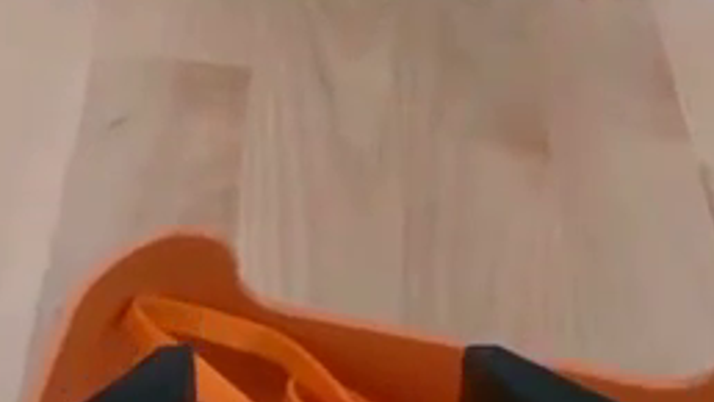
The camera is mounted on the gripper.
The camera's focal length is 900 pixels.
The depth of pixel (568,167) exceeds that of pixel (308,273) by 1.6 in.
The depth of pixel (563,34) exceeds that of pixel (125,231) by 3.3 in.
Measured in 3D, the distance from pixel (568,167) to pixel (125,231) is 5.2 in.
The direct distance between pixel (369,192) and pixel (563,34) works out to 4.1 in.
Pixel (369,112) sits 10.9 in from the camera.
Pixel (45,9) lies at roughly 10.9 in from the camera.
